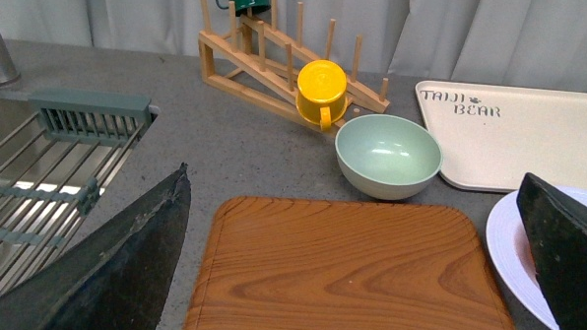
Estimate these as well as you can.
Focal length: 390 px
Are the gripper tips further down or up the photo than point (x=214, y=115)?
down

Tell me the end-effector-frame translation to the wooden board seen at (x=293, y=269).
left 31mm, down 269mm, forward 185mm

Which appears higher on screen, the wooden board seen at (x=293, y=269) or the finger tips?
the finger tips

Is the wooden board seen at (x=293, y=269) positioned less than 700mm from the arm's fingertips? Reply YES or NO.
YES

